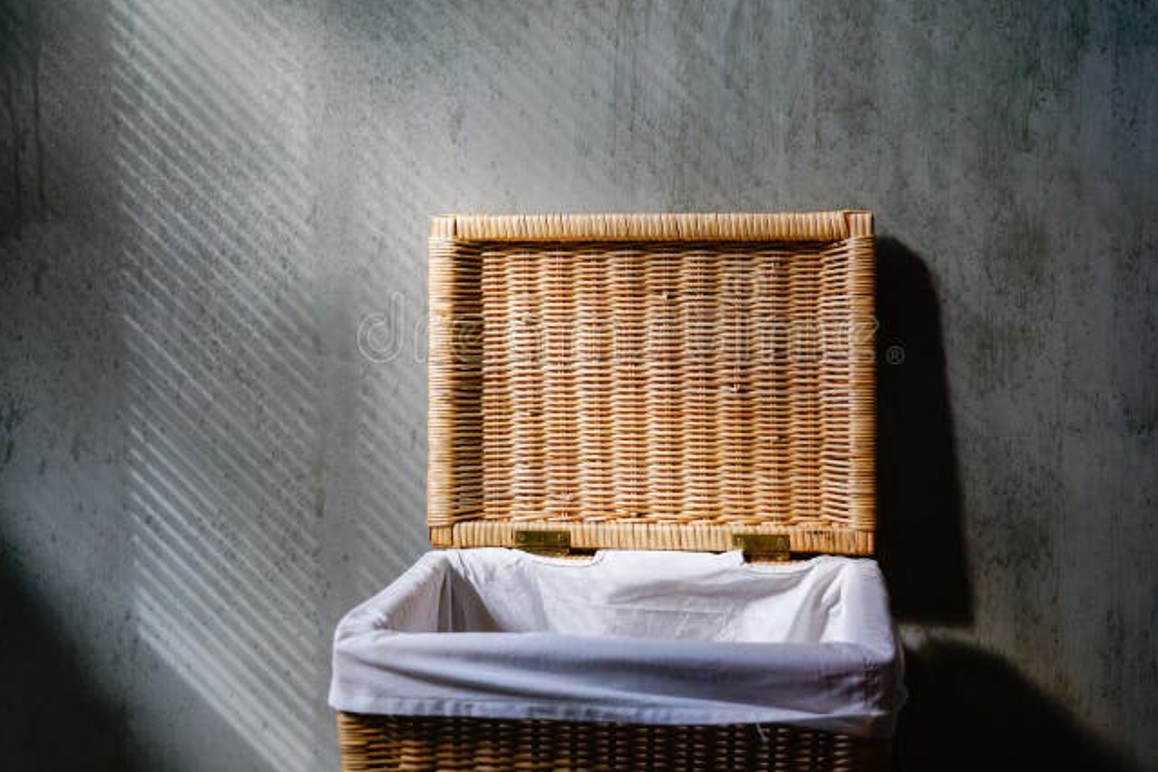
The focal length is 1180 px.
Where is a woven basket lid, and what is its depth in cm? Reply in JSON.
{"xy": [653, 381], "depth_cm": 121.0}
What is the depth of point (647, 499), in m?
1.210
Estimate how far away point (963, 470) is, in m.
1.220
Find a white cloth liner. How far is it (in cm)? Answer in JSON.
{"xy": [627, 640], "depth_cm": 90.8}
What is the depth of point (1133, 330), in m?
1.202
